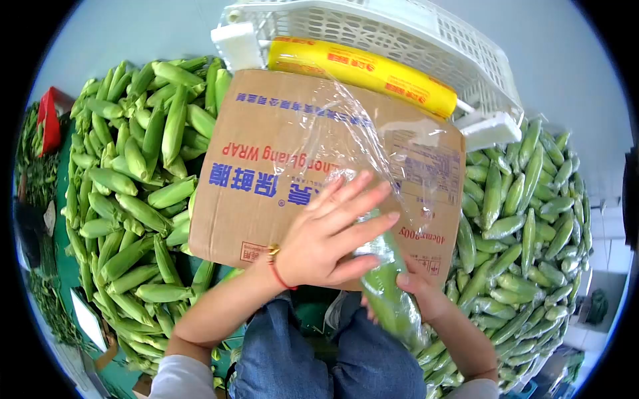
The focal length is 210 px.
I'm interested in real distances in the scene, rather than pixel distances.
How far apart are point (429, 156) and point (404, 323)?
290 millimetres

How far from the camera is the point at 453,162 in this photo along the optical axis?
35.7cm

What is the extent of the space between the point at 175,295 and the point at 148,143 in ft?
1.364

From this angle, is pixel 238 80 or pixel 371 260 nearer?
pixel 371 260

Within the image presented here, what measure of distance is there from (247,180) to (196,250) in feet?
0.460

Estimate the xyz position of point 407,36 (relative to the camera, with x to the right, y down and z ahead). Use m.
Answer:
(0.166, -0.335, 0.297)

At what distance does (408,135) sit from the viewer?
341mm

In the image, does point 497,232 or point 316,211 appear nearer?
point 316,211

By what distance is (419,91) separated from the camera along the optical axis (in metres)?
0.355

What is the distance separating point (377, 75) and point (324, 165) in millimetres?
221

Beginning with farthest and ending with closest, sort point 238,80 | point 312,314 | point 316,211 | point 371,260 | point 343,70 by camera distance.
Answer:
1. point 312,314
2. point 343,70
3. point 238,80
4. point 316,211
5. point 371,260

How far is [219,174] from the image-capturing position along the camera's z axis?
11.18 inches

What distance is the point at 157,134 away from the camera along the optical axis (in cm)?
39.6

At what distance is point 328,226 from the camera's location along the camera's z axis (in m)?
0.196

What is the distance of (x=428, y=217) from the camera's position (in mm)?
341

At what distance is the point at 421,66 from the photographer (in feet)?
1.228

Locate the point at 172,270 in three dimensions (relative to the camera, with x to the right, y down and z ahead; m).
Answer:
(-0.451, 0.208, 0.448)

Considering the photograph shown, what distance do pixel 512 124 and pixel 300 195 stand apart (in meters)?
0.410

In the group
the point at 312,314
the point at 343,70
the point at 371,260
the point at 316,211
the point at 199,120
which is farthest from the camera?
the point at 312,314

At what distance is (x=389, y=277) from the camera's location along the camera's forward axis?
210mm

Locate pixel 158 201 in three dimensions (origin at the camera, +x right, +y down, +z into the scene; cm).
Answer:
(-47.3, 0.5, 43.5)

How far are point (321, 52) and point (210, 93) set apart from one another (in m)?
0.353
